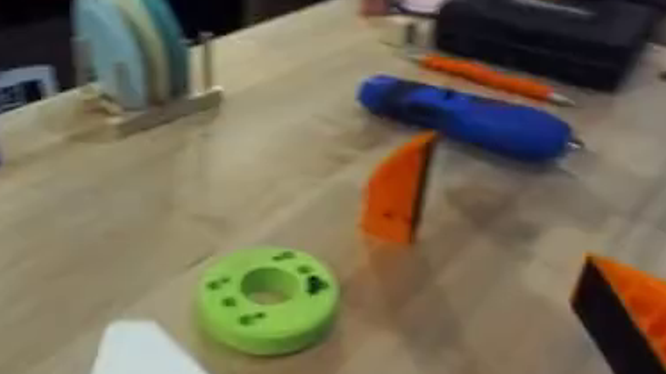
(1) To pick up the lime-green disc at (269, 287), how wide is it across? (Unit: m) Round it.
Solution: It's about 0.09 m across.
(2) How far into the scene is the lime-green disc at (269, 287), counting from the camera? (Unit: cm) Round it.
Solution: About 43 cm.
